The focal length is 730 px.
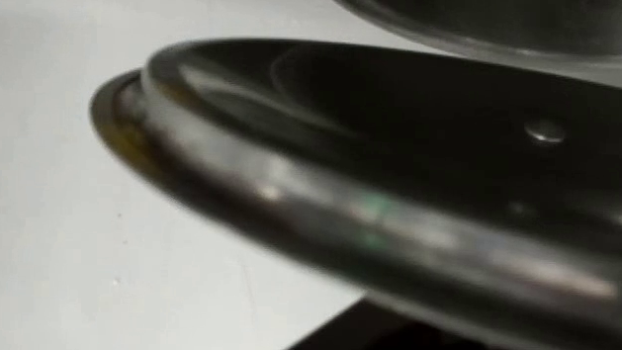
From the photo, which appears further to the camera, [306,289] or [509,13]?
[306,289]

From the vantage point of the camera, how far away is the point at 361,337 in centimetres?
11.2

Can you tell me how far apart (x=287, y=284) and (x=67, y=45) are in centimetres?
17.7

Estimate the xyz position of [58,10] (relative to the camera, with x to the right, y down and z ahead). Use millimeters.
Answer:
(-134, -89, 410)

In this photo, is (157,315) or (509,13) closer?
(509,13)

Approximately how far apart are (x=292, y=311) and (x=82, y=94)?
6.51 inches

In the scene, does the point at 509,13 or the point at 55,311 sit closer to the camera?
the point at 509,13

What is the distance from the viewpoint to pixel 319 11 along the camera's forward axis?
44.1 centimetres

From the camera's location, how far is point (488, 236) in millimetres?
78

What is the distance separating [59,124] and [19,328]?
107mm

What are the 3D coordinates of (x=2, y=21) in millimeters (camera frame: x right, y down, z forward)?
(-160, -81, 404)

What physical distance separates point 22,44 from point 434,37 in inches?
9.93

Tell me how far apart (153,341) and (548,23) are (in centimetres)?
26.7

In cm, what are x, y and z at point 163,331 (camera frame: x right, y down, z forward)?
(-7.8, 8.4, 40.4)

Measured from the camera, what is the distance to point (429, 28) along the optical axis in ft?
0.785

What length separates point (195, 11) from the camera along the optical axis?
426 mm

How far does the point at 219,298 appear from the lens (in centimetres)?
41.2

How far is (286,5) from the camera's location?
438 millimetres

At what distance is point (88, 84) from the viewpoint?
16.09 inches

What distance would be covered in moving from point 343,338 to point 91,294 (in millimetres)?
312

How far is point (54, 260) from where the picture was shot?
15.59 inches
